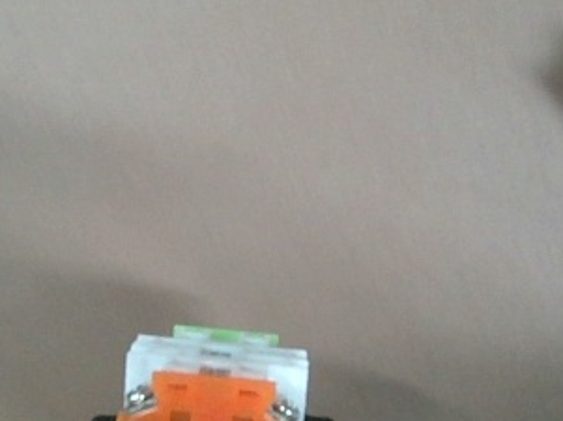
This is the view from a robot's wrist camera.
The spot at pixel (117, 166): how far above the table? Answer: 0.0in
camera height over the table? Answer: 8.6in
